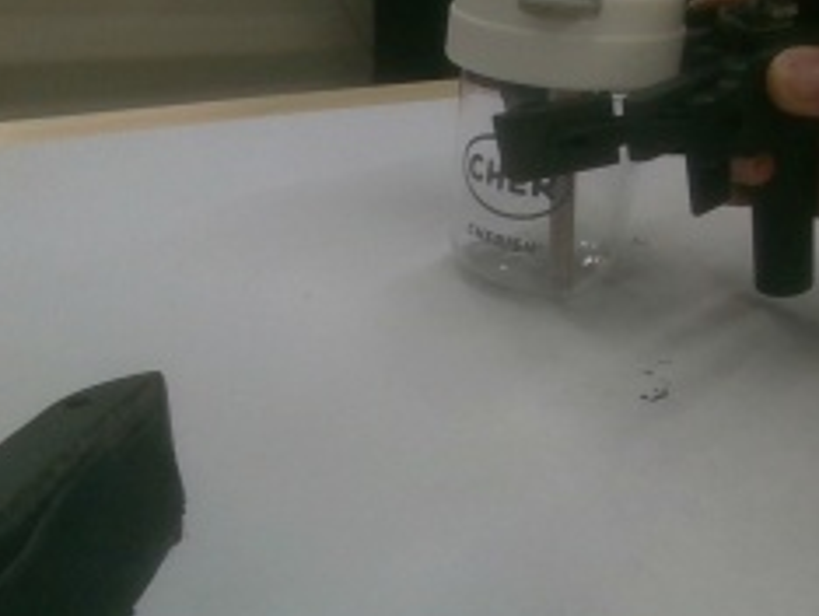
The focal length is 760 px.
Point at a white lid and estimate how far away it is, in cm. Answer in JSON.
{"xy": [558, 26], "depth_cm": 23.8}
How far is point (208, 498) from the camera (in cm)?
20.0
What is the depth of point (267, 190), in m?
0.371
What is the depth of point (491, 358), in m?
0.273
